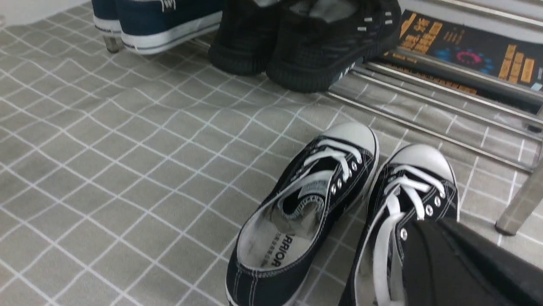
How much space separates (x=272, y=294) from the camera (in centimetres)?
30.9

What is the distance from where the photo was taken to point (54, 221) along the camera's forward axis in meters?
0.419

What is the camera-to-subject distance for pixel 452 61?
0.656 meters

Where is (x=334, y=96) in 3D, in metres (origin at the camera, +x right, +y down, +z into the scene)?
(0.083, -0.097, 0.590)

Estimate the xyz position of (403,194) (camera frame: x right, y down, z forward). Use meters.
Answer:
(0.118, 0.032, 0.367)

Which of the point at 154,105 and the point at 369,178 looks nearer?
the point at 369,178

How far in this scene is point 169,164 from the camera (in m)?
0.488

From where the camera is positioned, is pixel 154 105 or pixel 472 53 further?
pixel 472 53

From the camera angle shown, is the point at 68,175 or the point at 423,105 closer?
the point at 68,175

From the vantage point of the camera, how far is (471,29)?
0.747 metres

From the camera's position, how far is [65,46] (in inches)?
27.92

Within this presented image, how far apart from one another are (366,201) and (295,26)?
8.79 inches

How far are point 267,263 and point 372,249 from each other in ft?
0.302

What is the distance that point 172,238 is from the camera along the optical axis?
1.333 feet

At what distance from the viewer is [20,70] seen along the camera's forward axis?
0.646 m

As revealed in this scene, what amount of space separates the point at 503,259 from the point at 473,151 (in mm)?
467

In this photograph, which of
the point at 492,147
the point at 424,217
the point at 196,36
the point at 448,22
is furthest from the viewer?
the point at 448,22

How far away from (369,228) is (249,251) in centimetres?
10.6

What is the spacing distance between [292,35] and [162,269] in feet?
0.982

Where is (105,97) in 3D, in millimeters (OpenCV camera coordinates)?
(-267, -96, 594)

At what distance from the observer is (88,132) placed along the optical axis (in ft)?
1.740

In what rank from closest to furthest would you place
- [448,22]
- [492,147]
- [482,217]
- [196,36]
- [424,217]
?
[424,217] → [482,217] → [492,147] → [196,36] → [448,22]

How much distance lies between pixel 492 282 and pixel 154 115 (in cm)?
53.7
